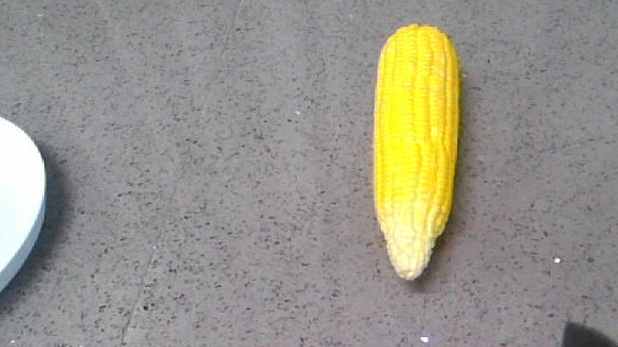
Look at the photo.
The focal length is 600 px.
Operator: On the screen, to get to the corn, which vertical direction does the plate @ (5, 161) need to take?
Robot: Up.
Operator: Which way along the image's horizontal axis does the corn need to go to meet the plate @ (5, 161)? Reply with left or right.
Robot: Left.
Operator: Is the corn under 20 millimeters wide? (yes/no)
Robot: No.
